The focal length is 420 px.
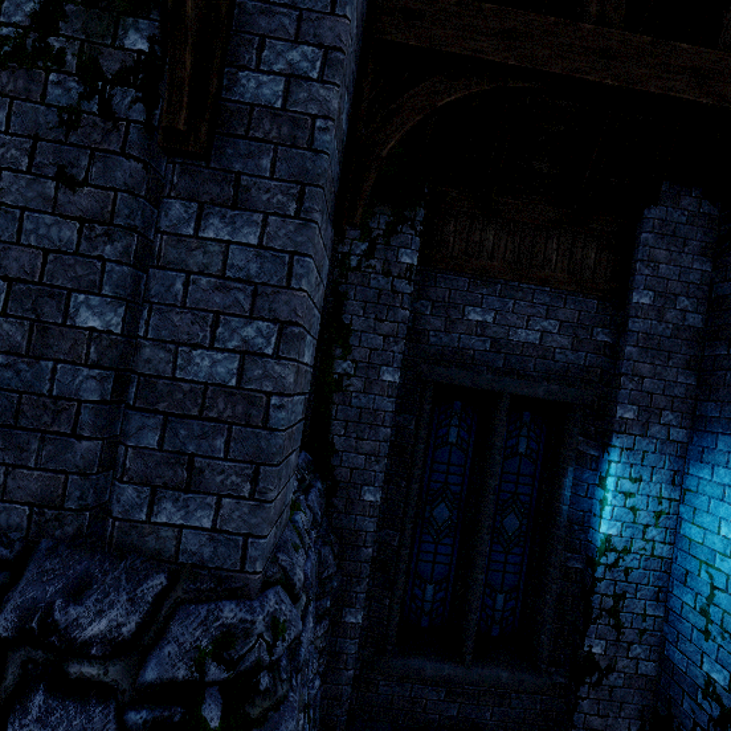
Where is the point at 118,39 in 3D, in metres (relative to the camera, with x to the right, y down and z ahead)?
(-1.28, -1.69, 2.32)

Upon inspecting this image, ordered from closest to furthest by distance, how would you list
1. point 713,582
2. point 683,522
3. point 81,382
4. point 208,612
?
point 208,612 → point 81,382 → point 713,582 → point 683,522

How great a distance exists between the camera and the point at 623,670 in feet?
16.7

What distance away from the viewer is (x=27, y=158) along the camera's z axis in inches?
90.1

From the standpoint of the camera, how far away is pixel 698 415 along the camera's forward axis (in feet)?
17.2

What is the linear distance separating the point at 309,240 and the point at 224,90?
90 centimetres

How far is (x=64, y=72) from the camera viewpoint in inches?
90.9

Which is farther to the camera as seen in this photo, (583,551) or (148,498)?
(583,551)

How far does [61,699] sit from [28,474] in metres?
1.04

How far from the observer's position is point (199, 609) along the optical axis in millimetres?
2096

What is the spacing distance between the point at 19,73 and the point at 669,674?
8.21 meters

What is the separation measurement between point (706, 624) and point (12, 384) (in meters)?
6.85

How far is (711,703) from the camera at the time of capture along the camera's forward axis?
4400mm

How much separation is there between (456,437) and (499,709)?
11.6 ft

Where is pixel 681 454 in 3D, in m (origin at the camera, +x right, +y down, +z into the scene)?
(4.06, 1.15, 5.20)

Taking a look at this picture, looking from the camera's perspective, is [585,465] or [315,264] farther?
[585,465]

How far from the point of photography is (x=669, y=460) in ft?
17.0

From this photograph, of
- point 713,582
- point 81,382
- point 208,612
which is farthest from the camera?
point 713,582

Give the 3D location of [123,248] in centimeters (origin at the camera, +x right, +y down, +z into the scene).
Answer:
(-125, -61, 229)

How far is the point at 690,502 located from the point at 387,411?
405cm

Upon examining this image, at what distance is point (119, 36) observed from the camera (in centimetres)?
232

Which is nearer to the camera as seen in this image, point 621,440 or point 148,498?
point 148,498

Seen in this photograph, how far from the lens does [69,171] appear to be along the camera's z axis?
7.51 feet
